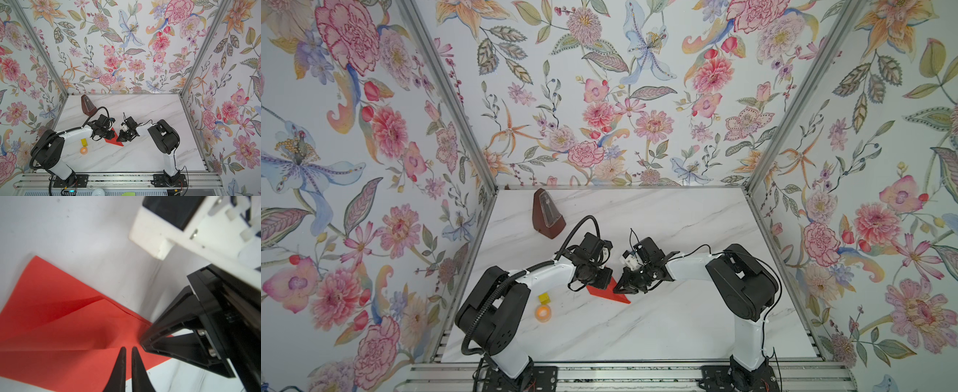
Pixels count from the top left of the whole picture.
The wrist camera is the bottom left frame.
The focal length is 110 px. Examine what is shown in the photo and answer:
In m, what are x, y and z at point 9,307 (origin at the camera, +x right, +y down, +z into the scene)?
(-0.102, 0.010, 0.091)

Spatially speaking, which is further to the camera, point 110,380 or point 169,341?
point 169,341

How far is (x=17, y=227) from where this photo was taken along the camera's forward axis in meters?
0.088

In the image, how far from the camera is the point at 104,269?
114 millimetres

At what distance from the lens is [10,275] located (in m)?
0.089

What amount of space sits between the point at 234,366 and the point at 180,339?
4.7cm

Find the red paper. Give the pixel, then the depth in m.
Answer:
(68,358), 0.110 m

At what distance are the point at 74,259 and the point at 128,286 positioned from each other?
0.060 meters

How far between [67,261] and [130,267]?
0.063 m

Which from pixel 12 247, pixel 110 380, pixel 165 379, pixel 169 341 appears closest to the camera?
pixel 110 380

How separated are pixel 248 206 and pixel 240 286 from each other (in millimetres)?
44

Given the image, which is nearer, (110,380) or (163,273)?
(110,380)

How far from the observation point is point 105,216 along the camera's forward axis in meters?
0.110

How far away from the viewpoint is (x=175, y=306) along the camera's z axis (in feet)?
0.347

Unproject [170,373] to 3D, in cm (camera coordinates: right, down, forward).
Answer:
(5.6, 10.3, 15.6)

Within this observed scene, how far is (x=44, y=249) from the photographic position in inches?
3.76

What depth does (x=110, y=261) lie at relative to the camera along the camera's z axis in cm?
11.5

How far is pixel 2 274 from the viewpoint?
0.088 metres
